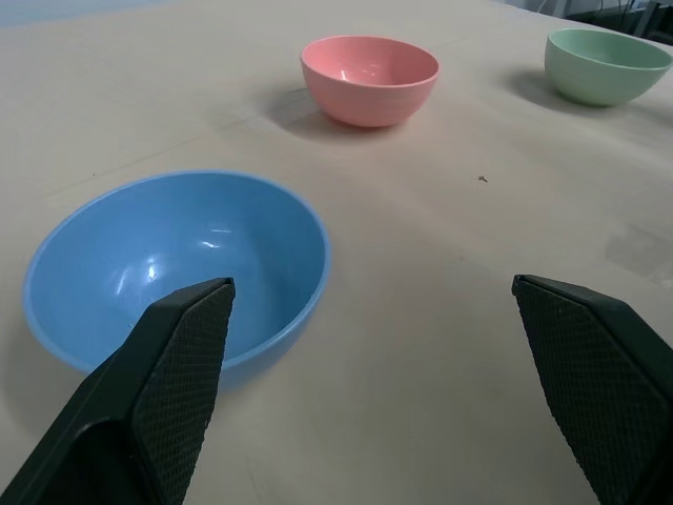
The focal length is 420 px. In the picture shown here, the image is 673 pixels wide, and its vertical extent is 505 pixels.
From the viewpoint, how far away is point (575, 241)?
0.986ft

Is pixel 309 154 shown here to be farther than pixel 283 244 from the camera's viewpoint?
Yes

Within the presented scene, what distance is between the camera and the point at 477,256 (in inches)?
11.06

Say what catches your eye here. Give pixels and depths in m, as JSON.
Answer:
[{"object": "blue bowl", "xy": [179, 269], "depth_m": 0.242}]

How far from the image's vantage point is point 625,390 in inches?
2.57

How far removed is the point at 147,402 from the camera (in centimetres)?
6.0

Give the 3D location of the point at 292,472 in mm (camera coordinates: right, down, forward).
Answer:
(-19, 94, 177)

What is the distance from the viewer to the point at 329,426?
192 mm

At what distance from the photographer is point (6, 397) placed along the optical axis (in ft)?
0.613

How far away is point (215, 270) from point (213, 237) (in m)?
0.022

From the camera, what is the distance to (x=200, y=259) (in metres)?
0.246

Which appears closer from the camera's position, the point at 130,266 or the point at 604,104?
the point at 130,266

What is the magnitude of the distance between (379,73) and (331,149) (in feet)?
0.394

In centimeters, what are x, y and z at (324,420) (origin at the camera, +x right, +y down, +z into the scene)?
(-0.6, 7.8, 19.4)

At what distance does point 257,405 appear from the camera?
0.648 ft

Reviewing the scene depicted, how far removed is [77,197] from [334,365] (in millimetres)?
231

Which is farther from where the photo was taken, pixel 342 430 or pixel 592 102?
pixel 592 102

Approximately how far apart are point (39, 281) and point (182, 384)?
15.3 cm
